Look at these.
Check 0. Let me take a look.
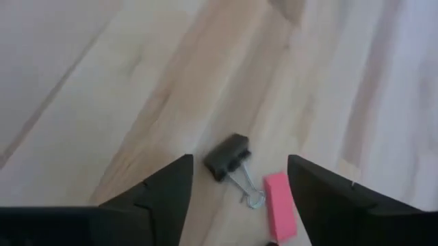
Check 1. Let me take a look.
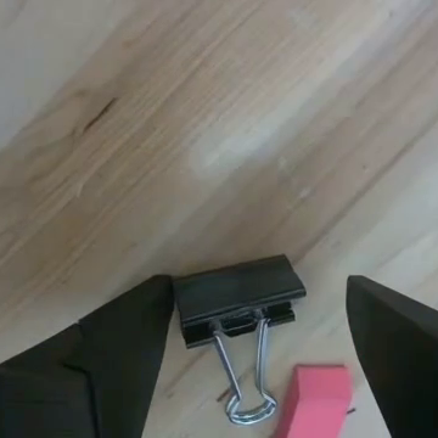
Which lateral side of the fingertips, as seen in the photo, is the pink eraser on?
Right
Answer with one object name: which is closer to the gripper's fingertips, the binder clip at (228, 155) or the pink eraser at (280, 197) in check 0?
The binder clip
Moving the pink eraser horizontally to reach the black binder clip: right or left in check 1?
Left
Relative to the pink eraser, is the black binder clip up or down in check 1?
Up
